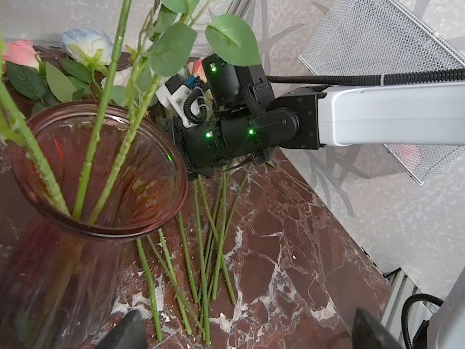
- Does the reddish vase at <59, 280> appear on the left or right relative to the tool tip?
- That's left.
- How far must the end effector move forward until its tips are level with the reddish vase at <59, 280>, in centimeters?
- Close to 8.8 cm.
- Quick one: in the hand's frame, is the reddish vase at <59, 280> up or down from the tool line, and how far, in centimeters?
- The gripper should go 8.0 cm down.
